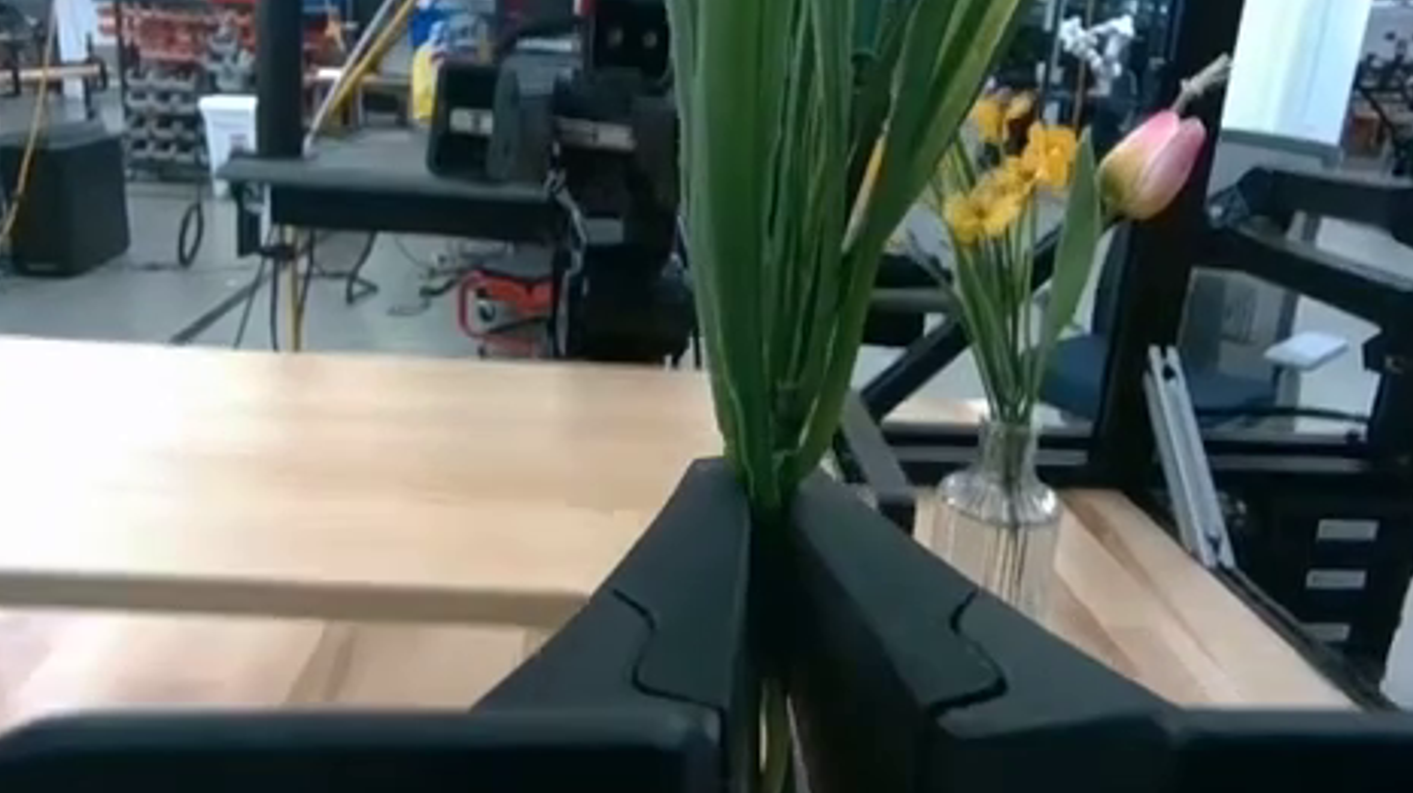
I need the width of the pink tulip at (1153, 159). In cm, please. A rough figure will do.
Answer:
around 3 cm
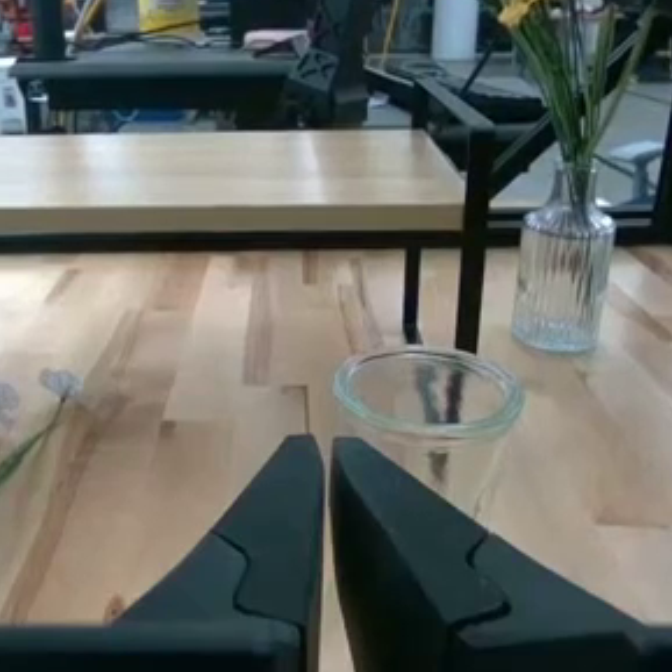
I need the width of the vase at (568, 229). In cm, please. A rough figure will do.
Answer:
around 6 cm
